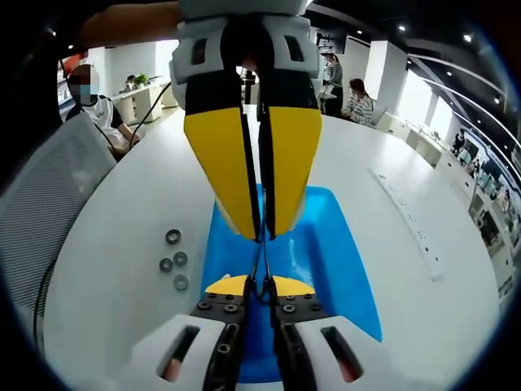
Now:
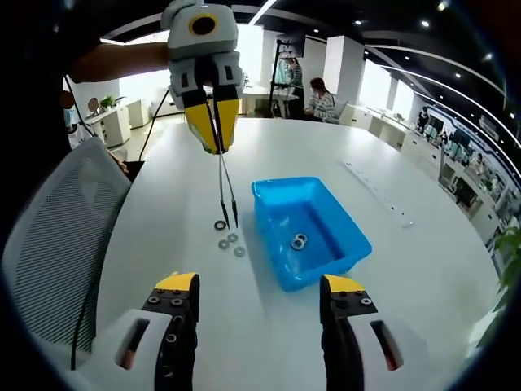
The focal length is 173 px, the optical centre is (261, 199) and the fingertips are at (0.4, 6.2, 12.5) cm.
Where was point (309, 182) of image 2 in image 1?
[320, 196]
